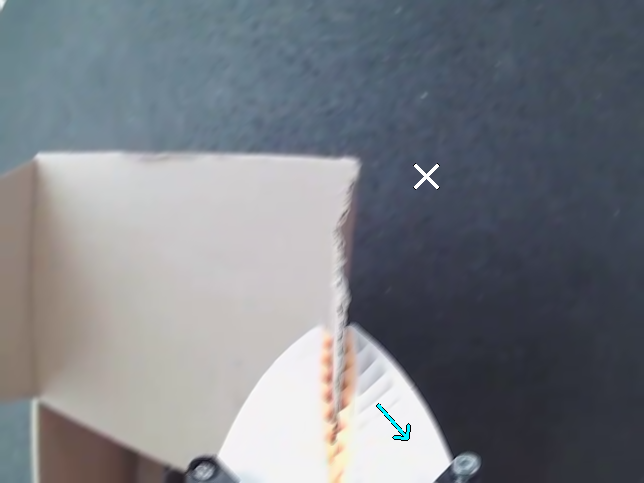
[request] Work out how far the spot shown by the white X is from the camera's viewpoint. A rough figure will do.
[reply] Estimated at 28 centimeters.
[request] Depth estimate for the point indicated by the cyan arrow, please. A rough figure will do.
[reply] Looks like 11 centimeters.
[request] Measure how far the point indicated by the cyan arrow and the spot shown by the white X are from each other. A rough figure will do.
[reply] It comes to 19 centimeters.
